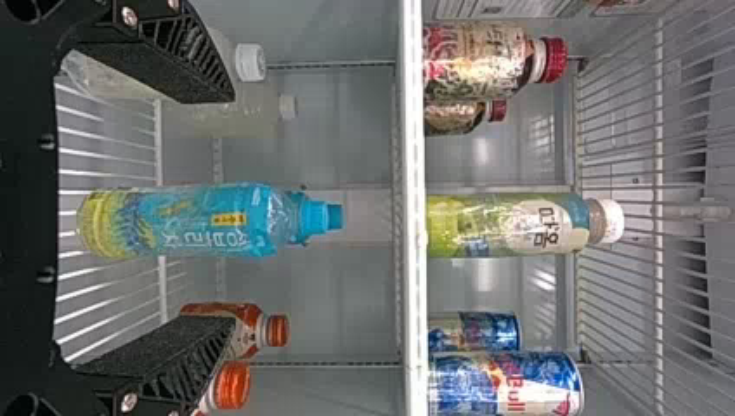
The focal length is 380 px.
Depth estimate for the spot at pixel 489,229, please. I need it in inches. around 12.2 inches
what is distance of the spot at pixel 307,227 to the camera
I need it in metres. around 0.329 metres
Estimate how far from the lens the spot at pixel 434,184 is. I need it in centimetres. around 60.5 centimetres
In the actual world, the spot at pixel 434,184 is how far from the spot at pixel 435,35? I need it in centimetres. around 32.3 centimetres
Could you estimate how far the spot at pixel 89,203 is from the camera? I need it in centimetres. around 31.8 centimetres
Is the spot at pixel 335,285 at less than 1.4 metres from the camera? yep
